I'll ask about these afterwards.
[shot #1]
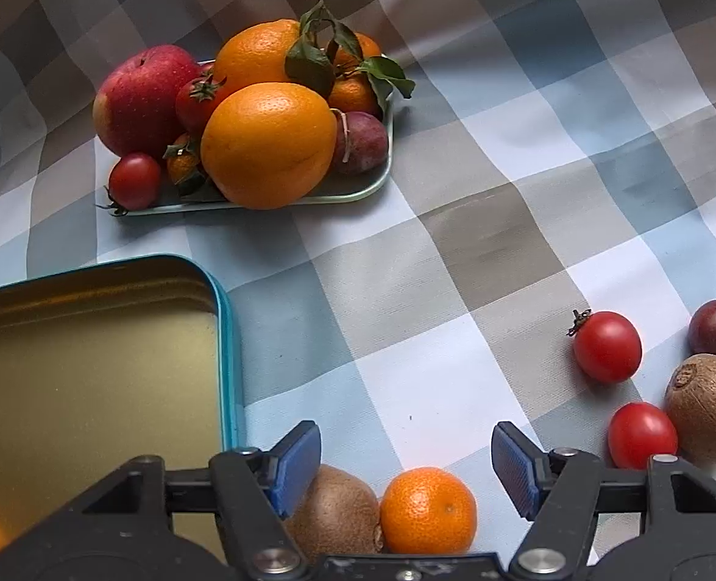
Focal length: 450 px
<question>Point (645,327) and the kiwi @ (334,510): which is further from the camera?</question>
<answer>point (645,327)</answer>
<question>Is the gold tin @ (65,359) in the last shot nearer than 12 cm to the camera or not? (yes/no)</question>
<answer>no</answer>
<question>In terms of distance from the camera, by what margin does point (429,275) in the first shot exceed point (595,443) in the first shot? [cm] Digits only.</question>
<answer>4.5</answer>
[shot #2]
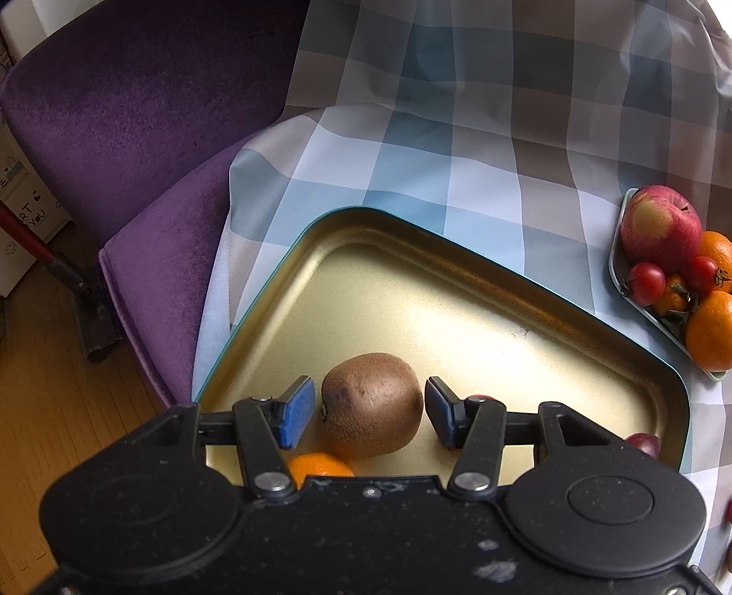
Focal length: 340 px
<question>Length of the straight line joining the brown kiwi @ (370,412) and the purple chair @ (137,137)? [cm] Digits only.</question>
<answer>29.4</answer>
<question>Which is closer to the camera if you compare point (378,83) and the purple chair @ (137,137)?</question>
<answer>purple chair @ (137,137)</answer>
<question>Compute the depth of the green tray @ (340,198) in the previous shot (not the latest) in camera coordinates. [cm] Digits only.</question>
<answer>25.5</answer>
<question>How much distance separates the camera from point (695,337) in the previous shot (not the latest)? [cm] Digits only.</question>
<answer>20.2</answer>
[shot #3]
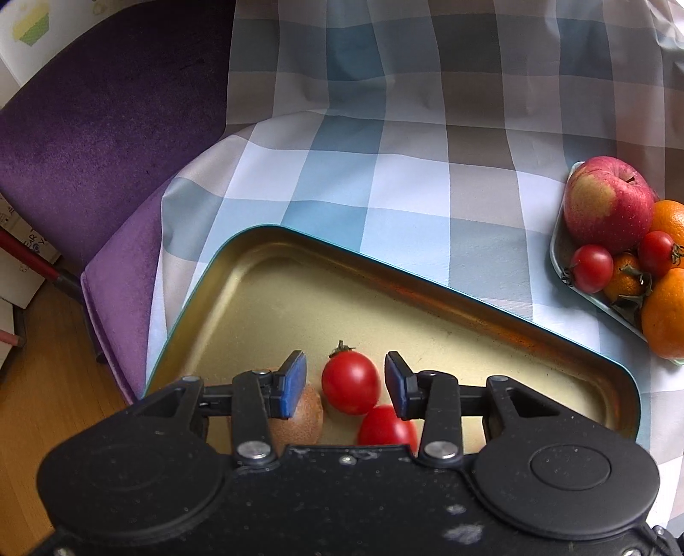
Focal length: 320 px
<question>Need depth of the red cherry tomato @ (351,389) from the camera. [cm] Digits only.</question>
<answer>16.7</answer>
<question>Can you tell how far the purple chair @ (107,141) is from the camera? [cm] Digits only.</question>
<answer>22.7</answer>
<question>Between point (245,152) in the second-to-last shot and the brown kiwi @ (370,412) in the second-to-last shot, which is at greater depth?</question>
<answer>point (245,152) in the second-to-last shot</answer>
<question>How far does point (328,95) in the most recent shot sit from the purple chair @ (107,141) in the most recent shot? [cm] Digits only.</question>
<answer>24.1</answer>
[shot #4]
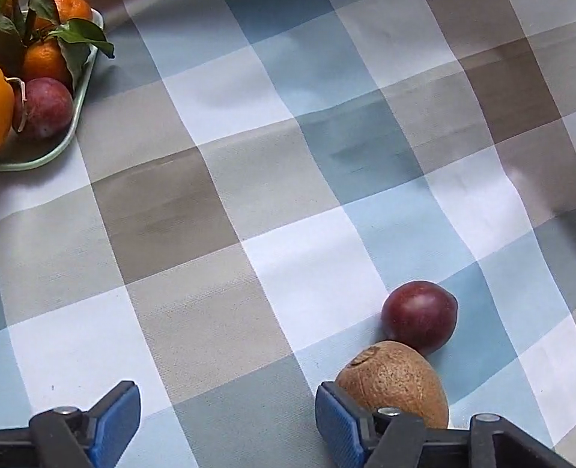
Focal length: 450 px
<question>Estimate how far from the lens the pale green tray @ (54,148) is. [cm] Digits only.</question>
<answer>23.3</answer>
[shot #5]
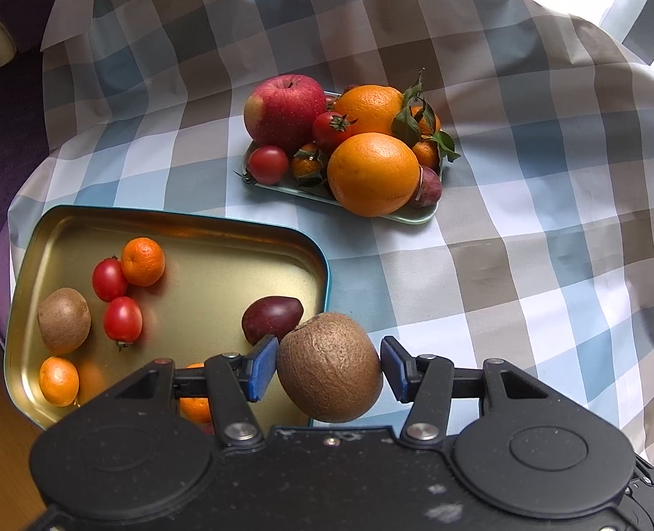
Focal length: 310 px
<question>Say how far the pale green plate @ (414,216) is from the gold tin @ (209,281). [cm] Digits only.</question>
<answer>18.6</answer>
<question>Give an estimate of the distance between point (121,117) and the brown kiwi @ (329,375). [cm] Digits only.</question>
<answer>44.3</answer>
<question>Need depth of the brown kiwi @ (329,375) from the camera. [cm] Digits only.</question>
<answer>12.0</answer>
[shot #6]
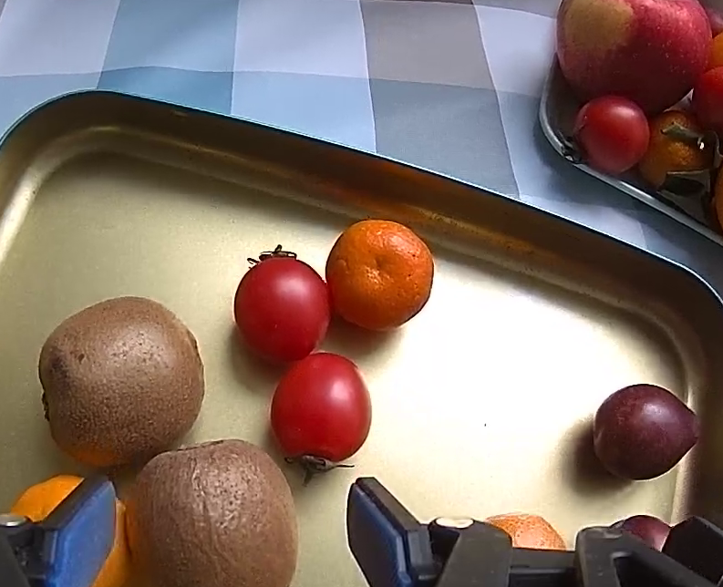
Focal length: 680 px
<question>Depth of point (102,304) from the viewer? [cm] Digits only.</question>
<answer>21.5</answer>
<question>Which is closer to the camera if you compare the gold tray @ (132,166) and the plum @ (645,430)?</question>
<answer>plum</answer>
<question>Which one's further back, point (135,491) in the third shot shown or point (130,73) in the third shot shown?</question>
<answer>point (130,73) in the third shot shown</answer>
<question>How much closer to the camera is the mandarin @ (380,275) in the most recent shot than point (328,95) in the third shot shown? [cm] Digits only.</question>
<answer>7.0</answer>
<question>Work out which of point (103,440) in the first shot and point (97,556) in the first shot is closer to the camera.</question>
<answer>point (97,556) in the first shot</answer>
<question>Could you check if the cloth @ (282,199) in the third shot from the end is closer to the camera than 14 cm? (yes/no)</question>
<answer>no</answer>
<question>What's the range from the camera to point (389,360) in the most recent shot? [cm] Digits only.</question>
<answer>25.8</answer>
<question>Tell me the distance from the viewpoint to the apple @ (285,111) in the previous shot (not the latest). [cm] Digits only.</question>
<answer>23.2</answer>
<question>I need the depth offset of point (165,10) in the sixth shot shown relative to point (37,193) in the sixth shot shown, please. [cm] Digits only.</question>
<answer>6.7</answer>
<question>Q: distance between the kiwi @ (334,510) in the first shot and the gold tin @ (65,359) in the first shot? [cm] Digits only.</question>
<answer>18.7</answer>
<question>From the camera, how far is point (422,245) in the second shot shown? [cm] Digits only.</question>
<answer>22.1</answer>
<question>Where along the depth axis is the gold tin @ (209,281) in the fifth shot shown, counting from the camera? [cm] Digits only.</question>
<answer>24.2</answer>
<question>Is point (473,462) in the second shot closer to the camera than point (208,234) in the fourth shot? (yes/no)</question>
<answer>yes</answer>
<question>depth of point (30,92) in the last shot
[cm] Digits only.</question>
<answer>29.1</answer>
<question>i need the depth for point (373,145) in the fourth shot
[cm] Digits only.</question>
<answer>27.8</answer>
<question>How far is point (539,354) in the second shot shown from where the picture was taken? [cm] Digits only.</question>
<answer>21.0</answer>
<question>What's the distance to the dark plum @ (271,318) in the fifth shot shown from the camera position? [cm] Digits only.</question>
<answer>20.5</answer>
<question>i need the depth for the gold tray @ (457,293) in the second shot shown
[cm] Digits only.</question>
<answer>22.4</answer>
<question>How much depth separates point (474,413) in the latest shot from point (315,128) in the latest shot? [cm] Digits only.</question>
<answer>4.6</answer>
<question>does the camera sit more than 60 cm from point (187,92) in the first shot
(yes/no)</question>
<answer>no</answer>
